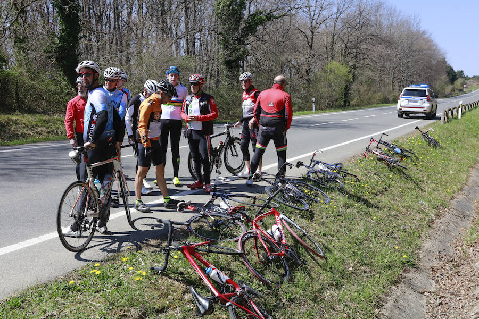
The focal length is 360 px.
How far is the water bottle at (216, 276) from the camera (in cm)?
339.8
